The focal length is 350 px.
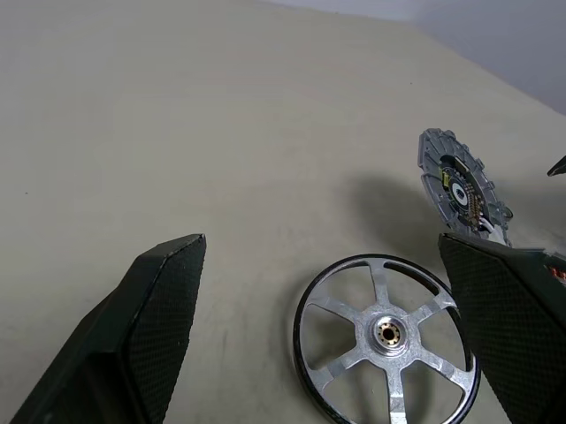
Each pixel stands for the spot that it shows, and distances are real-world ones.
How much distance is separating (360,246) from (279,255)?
5.2 centimetres

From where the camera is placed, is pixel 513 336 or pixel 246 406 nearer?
pixel 513 336

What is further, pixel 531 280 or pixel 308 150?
pixel 308 150

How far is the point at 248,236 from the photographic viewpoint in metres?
0.19

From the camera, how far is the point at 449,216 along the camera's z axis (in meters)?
0.19

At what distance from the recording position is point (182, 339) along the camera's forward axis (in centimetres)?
8.5

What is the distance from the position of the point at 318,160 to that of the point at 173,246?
19.0cm

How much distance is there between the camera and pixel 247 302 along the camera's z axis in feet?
0.54

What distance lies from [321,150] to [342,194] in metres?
0.05

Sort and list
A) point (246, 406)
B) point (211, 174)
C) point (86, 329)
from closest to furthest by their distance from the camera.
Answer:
point (86, 329)
point (246, 406)
point (211, 174)

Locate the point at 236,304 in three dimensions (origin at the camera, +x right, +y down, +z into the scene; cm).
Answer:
(-2.2, 4.2, 16.2)

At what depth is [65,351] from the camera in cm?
5.8

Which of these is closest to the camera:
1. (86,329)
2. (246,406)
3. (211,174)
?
(86,329)

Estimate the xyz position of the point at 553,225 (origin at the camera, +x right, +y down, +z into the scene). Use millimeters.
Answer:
(221, 10, 285)

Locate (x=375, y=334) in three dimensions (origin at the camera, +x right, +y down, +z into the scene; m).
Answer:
(0.038, 0.050, 0.144)

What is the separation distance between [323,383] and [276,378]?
2.0 centimetres

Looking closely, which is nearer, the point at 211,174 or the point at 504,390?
the point at 504,390

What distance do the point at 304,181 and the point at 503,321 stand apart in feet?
0.58

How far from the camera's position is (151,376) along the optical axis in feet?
0.22

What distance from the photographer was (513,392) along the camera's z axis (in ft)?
0.23

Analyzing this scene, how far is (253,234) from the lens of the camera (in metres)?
0.20

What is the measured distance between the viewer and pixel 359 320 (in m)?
0.15
